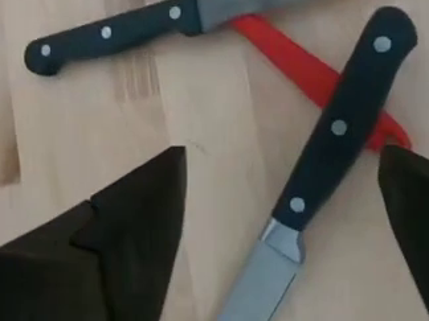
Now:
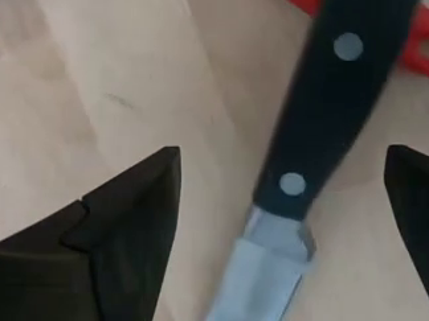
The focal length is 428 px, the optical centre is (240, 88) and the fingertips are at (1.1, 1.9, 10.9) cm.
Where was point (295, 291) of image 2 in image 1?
[289, 286]
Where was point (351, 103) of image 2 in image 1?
[338, 159]
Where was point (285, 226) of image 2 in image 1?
[289, 234]
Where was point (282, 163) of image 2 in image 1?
[293, 190]
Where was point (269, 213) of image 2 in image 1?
[280, 223]
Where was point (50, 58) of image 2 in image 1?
[157, 110]
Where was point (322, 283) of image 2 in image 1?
[310, 288]
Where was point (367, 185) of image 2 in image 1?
[345, 223]
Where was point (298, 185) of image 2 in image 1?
[300, 206]
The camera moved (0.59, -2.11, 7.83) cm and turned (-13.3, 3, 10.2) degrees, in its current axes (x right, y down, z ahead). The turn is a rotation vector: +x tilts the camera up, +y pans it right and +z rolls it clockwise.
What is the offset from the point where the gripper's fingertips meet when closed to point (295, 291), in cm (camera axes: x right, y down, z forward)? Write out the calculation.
Match in image 1: (289, 286)
Lens distortion: small
With the camera's turn undone = (289, 286) rotated by (13.3, -3, -10.2) degrees = (287, 166)
Parallax in y = 166 - 291 = -125 px
Pixels from centre = 166 - 88 = 78 px
Depth = (focal length * move down - pixels from centre * move ahead) / parallax = (428 * (-2.11) - 78 * 7.83) / (-125) = (-903.08 - 610.74) / (-125) = -1513.82 / (-125) = 12.1 cm
Right of the camera = (x - centre x) * depth / focal length = (295 - 240) * 12.1 / 428 = 1.6 cm
Down from the camera = (y - centre y) * depth / focal length = (291 - 88) * 12.1 / 428 = 5.7 cm
From the fingertips = (right, down, depth) - fingertips = (1.6, 5.7, 12.1) - (1.1, 1.9, 10.9) = (0.5, 3.8, 1.2) cm
Between the fingers? no
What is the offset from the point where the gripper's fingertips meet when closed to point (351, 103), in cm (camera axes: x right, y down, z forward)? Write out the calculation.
Match in image 1: (338, 159)
Lens distortion: small
With the camera's turn undone = (338, 159) rotated by (13.3, -3, -10.2) degrees = (316, 43)
Parallax in y = 43 - 103 = -60 px
Pixels from centre = 43 - 88 = -45 px
Depth = (focal length * move down - pixels from centre * move ahead) / parallax = (428 * (-2.11) - (-45) * 7.83) / (-60) = (-903.08 - (-352.35)) / (-60) = -550.73 / (-60) = 9.2 cm
Right of the camera = (x - centre x) * depth / focal length = (351 - 240) * 9.2 / 428 = 2.4 cm
Down from the camera = (y - centre y) * depth / focal length = (103 - 88) * 9.2 / 428 = 0.3 cm
From the fingertips = (right, down, depth) - fingertips = (2.4, 0.3, 9.2) - (1.1, 1.9, 10.9) = (1.3, -1.6, -1.7) cm
Between the fingers? no
